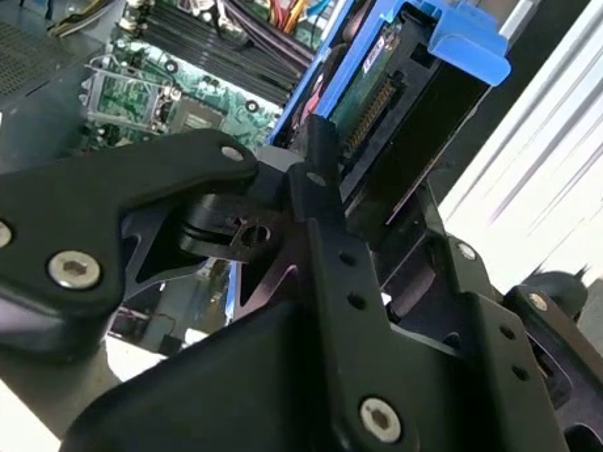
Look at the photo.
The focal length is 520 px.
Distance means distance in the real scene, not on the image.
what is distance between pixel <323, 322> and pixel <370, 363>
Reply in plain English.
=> The estimated distance from pixel <370, 363> to pixel <323, 322> is 9 millimeters.
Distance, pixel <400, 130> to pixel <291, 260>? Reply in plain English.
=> Measured in 3D, the distance from pixel <400, 130> to pixel <291, 260> is 56 millimeters.
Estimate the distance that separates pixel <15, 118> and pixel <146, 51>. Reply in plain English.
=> The direct distance between pixel <15, 118> and pixel <146, 51> works out to 131 millimeters.
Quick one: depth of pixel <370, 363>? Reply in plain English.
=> The distance from the camera to pixel <370, 363> is 72 millimeters.
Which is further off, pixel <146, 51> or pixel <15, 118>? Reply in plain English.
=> Of pixel <146, 51> and pixel <15, 118>, the one sitting further away is pixel <146, 51>.
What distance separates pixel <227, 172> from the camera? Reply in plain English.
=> In this image, the depth of pixel <227, 172> is roughly 103 millimeters.
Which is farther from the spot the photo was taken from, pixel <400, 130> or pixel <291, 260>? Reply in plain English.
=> Of pixel <400, 130> and pixel <291, 260>, the one farther from the camera is pixel <400, 130>.
